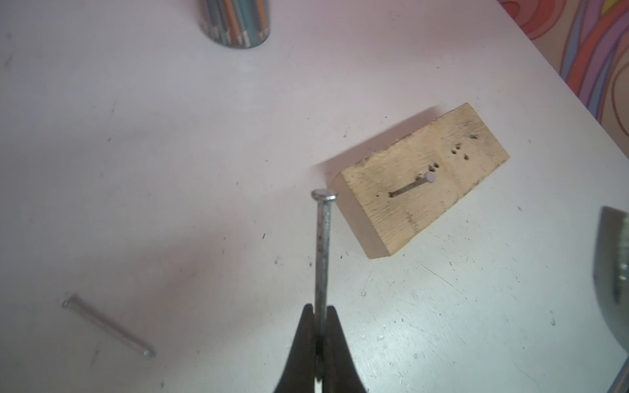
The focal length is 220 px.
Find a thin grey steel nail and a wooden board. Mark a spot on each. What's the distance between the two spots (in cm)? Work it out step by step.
Thin grey steel nail: pixel (75, 303), depth ≈ 15.2 cm
Wooden board: pixel (455, 148), depth ≈ 23.6 cm
Difference in the image plane ≈ 33.8 cm
Depth difference = 23.6 - 15.2 = 8.4 cm
Distance = √(difference in the image plane² + depth difference²) = √(33.8² + 8.4²) = 34.8 cm
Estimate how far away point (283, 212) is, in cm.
20.8
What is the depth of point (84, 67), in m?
0.208
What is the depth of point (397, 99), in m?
0.297
